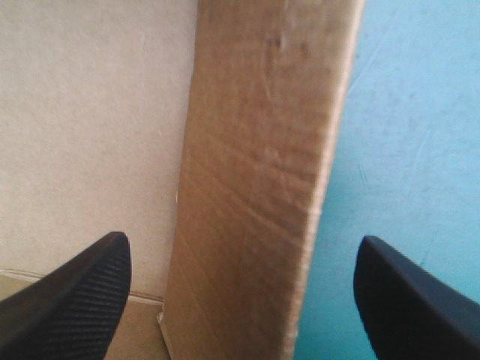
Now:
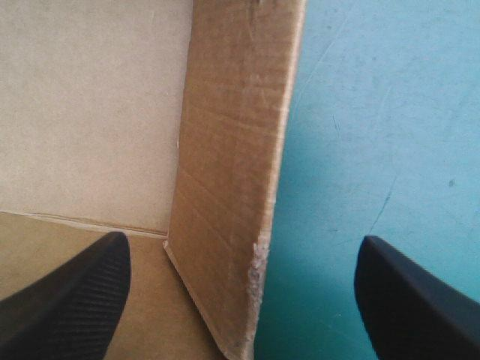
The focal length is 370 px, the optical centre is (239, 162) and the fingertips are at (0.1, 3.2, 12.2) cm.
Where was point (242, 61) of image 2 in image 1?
[255, 125]
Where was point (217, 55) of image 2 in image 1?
[222, 105]
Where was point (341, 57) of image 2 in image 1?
[371, 93]
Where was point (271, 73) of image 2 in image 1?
[296, 155]
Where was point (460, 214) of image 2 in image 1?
out of view
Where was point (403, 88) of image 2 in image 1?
[446, 133]
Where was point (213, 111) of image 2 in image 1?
[216, 177]
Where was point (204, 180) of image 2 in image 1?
[204, 262]
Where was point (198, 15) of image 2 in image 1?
[201, 45]
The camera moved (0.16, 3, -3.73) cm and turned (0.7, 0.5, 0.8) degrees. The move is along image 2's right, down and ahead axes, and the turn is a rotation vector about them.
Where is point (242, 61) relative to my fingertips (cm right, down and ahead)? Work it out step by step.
In image 1: (255, 125)
Lens distortion: small
Corrected for the turn = (255, 125) rotated by (-0.7, -0.5, -0.8) degrees = (251, 129)
Shift in y = 129 - 61 = 68 px
Pixels from centre = 129 - 162 = -33 px
Depth = (focal length × move down - pixels from centre × move ahead) / shift = (370 × 3 - (-33) × (-3.73)) / 68 = (1110 - 123.09) / 68 = 986.91 / 68 = 14.5 cm
Right of the camera = (x - centre x) × depth / focal length = (242 - 239) × 14.5 / 370 = 0.1 cm
Down from the camera = (y - centre y) × depth / focal length = (61 - 162) × 14.5 / 370 = -4.0 cm
Offset = (right, down, depth) - fingertips = (0.1, -4.0, 14.5) - (0.1, 3.2, 12.2) = (0.0, -7.2, 2.3) cm
Would closing now pinch that exact spot? no
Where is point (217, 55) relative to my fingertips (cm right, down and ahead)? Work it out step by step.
In image 1: (222, 105)
Lens distortion: small
Corrected for the turn = (222, 105) rotated by (-0.7, -0.5, -0.8) degrees = (218, 110)
Shift in y = 110 - 55 = 55 px
Pixels from centre = 110 - 162 = -52 px
Depth = (focal length × move down - pixels from centre × move ahead) / shift = (370 × 3 - (-52) × (-3.73)) / 55 = (1110 - 193.96) / 55 = 916.04 / 55 = 16.7 cm
Right of the camera = (x - centre x) × depth / focal length = (217 - 239) × 16.7 / 370 = -1.0 cm
Down from the camera = (y - centre y) × depth / focal length = (55 - 162) × 16.7 / 370 = -4.8 cm
Offset = (right, down, depth) - fingertips = (-1.0, -4.8, 16.7) - (0.1, 3.2, 12.2) = (-1.1, -8.0, 4.5) cm
Would closing now pinch that exact spot? no
